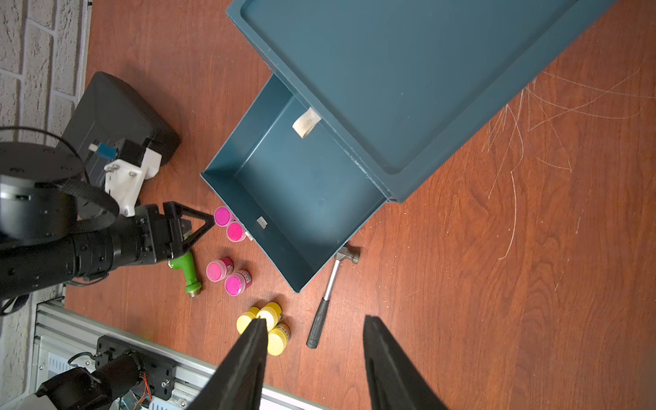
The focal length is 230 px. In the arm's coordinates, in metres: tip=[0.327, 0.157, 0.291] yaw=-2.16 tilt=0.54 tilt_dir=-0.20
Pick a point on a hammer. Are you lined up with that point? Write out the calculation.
Hammer: pixel (349, 254)
Spot straight below the gripper: (356, 240)
Gap right in the picture ≈ -0.009 m
Gap up in the picture ≈ -0.017 m
Picture right, in the arm's axes = (cos(yaw), sin(yaw)) = (cos(-2.16), sin(-2.16)) = (-0.556, -0.831)
Picture up, in the arm's axes = (-sin(yaw), cos(yaw)) = (0.831, -0.556)
Move = gap right · picture right + gap up · picture up = -0.009 · (-0.556, -0.831) + (-0.017) · (0.831, -0.556) = (-0.009, 0.017) m
New position = tip + move = (0.327, 0.157) + (-0.009, 0.017) = (0.318, 0.174) m
Length of the move = √((-0.009)² + 0.017²) = 0.019 m
Lined up (within 0.02 m)? 0.019 < 0.02, so yes
